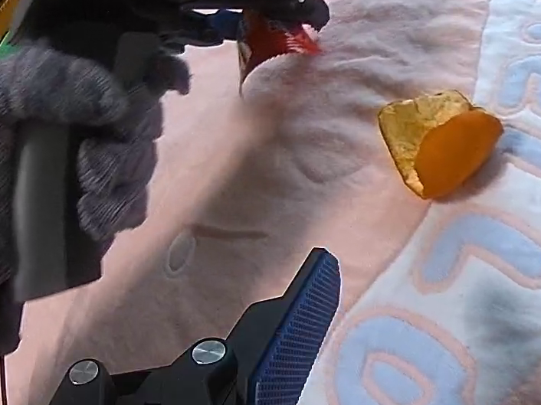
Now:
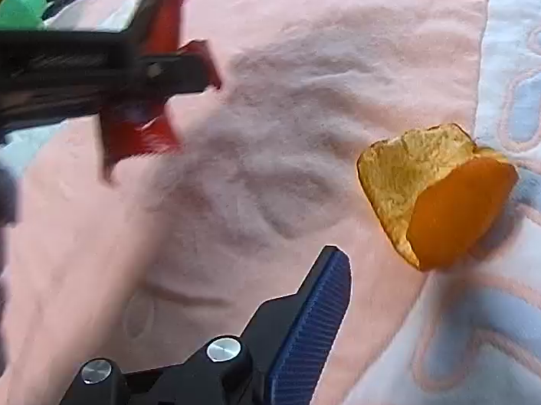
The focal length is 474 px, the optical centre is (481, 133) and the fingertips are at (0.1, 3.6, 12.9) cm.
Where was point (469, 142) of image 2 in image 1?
[466, 103]
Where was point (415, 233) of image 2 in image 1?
[421, 164]
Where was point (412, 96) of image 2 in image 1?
[424, 74]
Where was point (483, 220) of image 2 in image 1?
[474, 159]
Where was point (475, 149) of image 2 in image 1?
[471, 108]
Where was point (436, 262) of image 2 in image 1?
[436, 195]
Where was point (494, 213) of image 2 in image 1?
[483, 157]
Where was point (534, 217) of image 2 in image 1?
[516, 162]
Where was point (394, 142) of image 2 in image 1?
[407, 102]
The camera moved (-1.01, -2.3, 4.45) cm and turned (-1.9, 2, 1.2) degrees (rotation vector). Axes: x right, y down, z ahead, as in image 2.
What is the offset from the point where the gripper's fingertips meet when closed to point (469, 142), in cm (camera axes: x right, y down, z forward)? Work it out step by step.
Same point in image 1: (466, 103)
Lens distortion: small
Without the rotation = (466, 103) rotated by (1.9, -2, -1.2) degrees = (449, 88)
Disparity in y = 88 - 142 = -54 px
Pixels from centre = 88 - 133 = -45 px
Depth = (focal length × move down - pixels from centre × move ahead) / disparity = (474 × (-2.3) - (-45) × 4.45) / (-54) = (-1090.2 - (-200.25)) / (-54) = -889.95 / (-54) = 16.5 cm
Right of the camera = (x - centre x) × depth / focal length = (469 - 481) × 16.5 / 474 = -0.4 cm
Down from the camera = (y - centre y) × depth / focal length = (142 - 133) × 16.5 / 474 = 0.3 cm
From the fingertips = (right, down, depth) - fingertips = (-0.4, 0.3, 16.5) - (0.1, 3.6, 12.9) = (-0.5, -3.3, 3.6) cm
Would closing now pinch that exact spot? no
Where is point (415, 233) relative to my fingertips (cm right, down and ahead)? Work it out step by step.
Same point in image 1: (421, 164)
Lens distortion: small
Without the rotation = (421, 164) rotated by (1.9, -2, -1.2) degrees = (405, 150)
Disparity in y = 150 - 233 = -83 px
Pixels from centre = 150 - 133 = 17 px
Depth = (focal length × move down - pixels from centre × move ahead) / disparity = (474 × (-2.3) - 17 × 4.45) / (-83) = (-1090.2 - 75.65) / (-83) = -1165.85 / (-83) = 14.0 cm
Right of the camera = (x - centre x) × depth / focal length = (415 - 481) × 14.0 / 474 = -1.9 cm
Down from the camera = (y - centre y) × depth / focal length = (233 - 133) × 14.0 / 474 = 3.0 cm
From the fingertips = (right, down, depth) - fingertips = (-1.9, 3.0, 14.0) - (0.1, 3.6, 12.9) = (-2.0, -0.6, 1.1) cm
Would closing now pinch that exact spot? maybe
